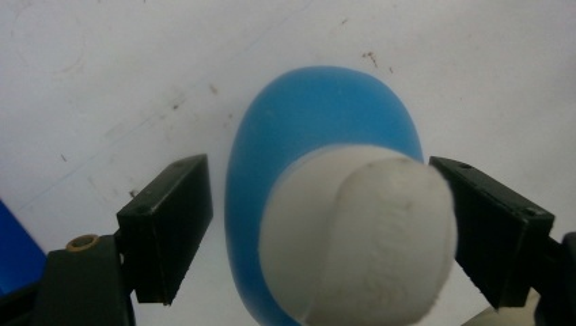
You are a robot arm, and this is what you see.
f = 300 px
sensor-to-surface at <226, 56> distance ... 0.221 m
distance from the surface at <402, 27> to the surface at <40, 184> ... 0.303 m
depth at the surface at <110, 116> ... 0.221 m
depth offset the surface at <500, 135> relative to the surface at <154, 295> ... 0.167 m
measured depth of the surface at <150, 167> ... 0.227 m
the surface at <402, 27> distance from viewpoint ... 0.226 m
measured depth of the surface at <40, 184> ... 0.224 m
